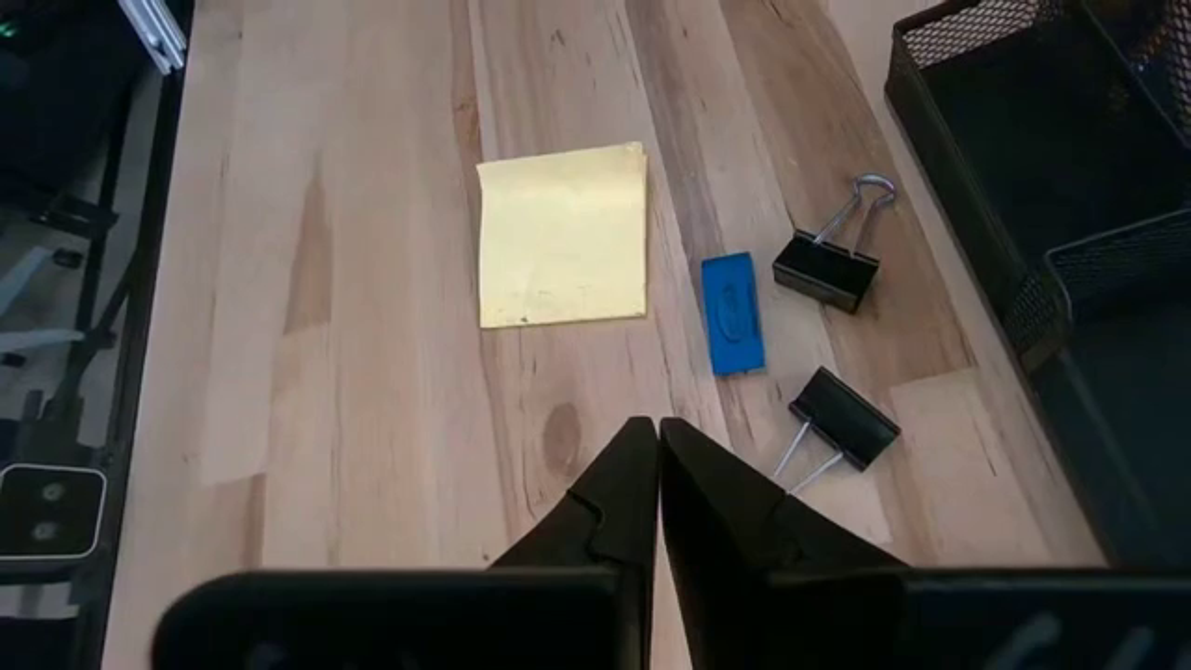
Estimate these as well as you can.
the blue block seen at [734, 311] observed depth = 0.229 metres.
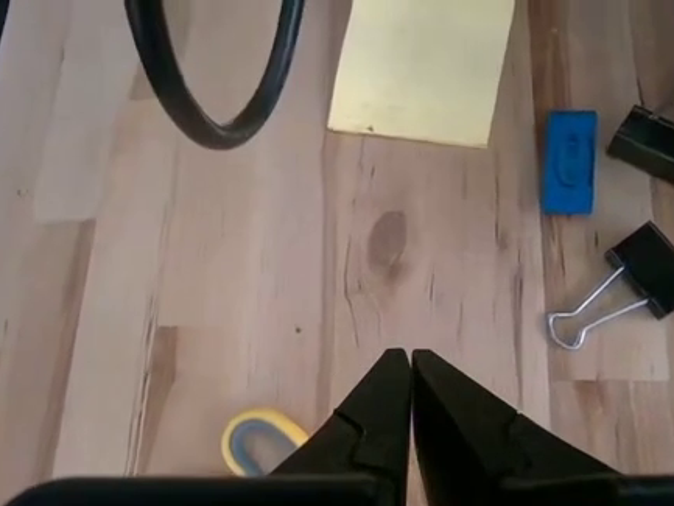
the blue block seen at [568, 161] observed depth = 0.209 metres.
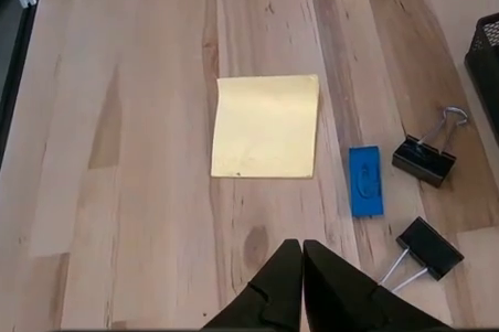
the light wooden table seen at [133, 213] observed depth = 0.278 metres.
